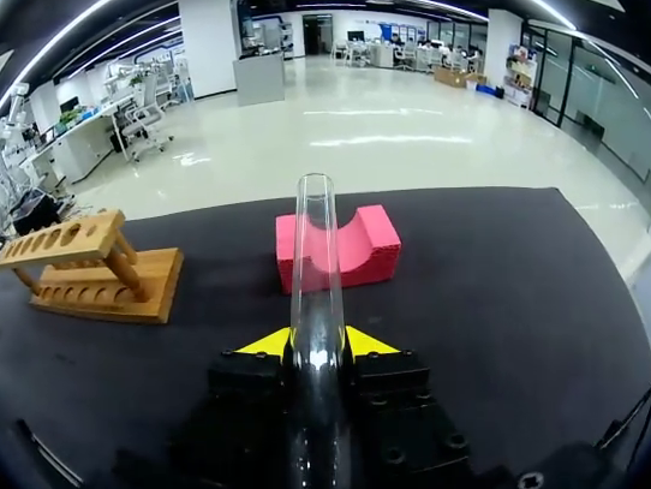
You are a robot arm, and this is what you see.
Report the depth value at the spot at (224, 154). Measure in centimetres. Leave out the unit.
211.9

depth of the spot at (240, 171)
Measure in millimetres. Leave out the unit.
1882

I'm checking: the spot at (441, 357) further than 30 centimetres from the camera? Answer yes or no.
no

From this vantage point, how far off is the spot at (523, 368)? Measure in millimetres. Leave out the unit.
124

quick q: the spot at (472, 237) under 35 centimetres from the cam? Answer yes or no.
yes

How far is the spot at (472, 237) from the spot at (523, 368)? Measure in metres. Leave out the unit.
0.132

